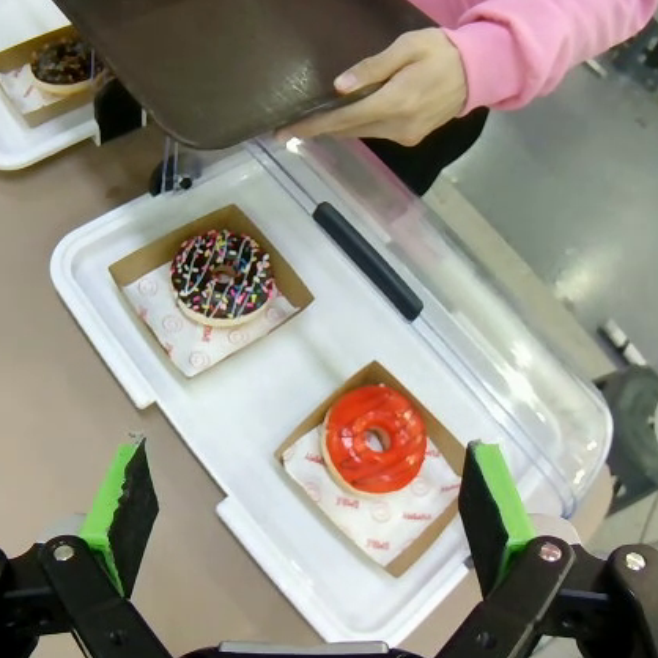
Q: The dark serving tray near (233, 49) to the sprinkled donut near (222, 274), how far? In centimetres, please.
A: ~19.6 centimetres
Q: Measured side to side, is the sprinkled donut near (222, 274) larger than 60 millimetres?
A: Yes.
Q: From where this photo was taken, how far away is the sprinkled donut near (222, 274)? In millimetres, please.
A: Close to 503 millimetres.
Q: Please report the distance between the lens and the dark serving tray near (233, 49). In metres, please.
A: Roughly 0.402 metres.
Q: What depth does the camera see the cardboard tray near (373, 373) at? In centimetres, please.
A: Around 49.5 centimetres.
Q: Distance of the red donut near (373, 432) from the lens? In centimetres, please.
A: About 47.3 centimetres from the camera.
